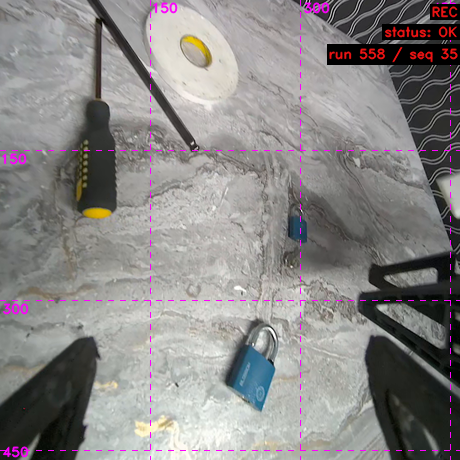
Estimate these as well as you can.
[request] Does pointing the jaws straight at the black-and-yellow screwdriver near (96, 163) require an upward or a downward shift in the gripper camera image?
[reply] up
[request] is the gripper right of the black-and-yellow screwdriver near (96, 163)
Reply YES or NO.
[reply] YES
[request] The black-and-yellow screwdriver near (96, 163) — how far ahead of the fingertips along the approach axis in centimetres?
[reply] 13.4
